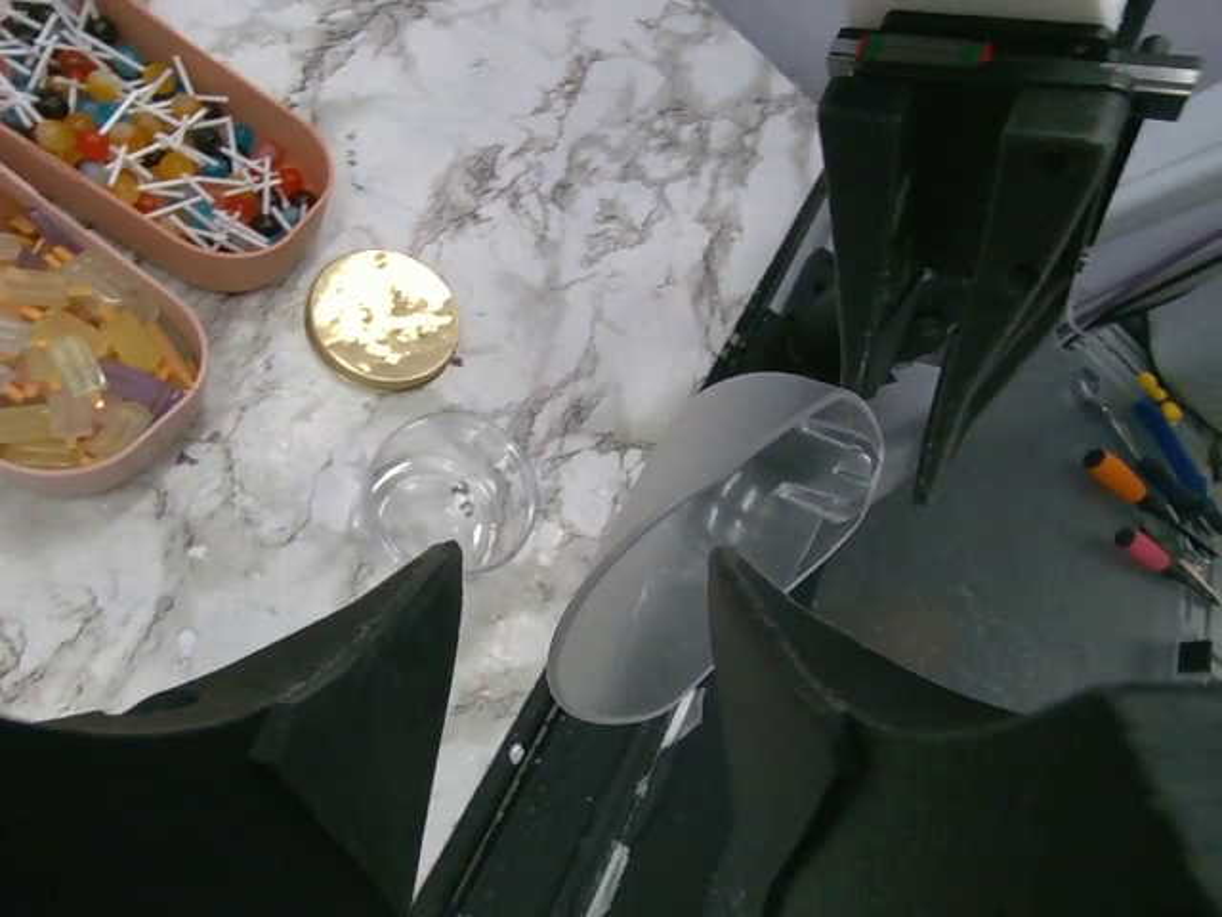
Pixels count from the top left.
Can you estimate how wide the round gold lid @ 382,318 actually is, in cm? 8.2 cm.
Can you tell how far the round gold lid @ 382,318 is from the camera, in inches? 16.5 in.
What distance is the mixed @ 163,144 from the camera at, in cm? 37.6 cm.
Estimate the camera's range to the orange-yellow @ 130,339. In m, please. 0.337 m.
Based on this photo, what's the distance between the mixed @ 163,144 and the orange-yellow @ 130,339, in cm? 11.3 cm.
